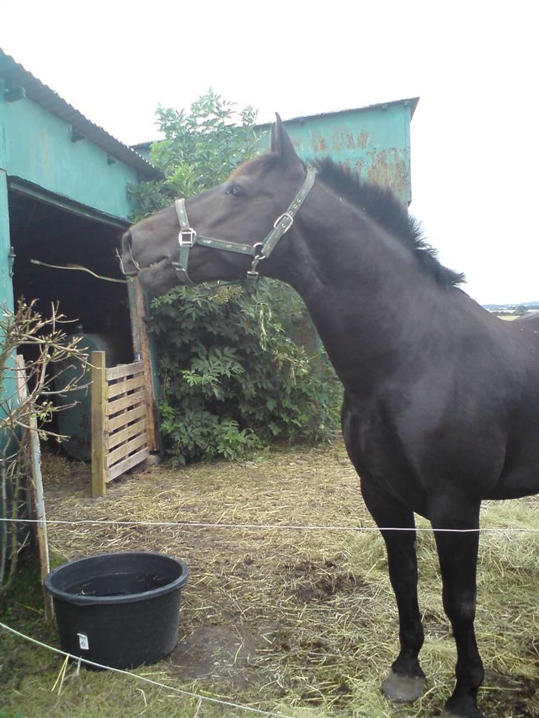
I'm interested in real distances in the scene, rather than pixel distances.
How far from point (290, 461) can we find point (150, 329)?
2471 millimetres

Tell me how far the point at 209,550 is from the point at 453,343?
2.74 metres

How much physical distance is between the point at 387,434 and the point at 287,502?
11.3ft

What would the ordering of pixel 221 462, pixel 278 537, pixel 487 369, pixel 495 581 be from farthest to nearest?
pixel 221 462 > pixel 278 537 > pixel 495 581 > pixel 487 369

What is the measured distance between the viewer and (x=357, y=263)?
2.26m

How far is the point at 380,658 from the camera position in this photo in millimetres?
2762

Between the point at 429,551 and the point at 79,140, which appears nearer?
the point at 429,551

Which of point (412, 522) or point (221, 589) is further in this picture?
point (221, 589)

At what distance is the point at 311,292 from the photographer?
2.27m

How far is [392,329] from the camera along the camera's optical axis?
7.36 feet

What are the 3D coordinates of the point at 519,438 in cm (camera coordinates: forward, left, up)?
(231, -107, -34)

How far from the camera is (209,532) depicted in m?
4.54

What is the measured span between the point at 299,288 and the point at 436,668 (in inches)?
77.8

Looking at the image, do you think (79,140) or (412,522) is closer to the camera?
(412,522)

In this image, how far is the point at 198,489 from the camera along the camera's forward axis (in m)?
5.85

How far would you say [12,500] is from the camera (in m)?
3.16

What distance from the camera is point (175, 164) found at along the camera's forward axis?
727cm

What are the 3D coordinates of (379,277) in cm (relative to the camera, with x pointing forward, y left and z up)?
(228, -46, 34)

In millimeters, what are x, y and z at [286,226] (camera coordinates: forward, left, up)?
(2230, -72, 545)

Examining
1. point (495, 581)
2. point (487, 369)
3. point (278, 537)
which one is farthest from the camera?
point (278, 537)

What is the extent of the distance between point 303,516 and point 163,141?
5.38 metres

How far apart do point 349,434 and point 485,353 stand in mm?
666

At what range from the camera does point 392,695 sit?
8.06 feet
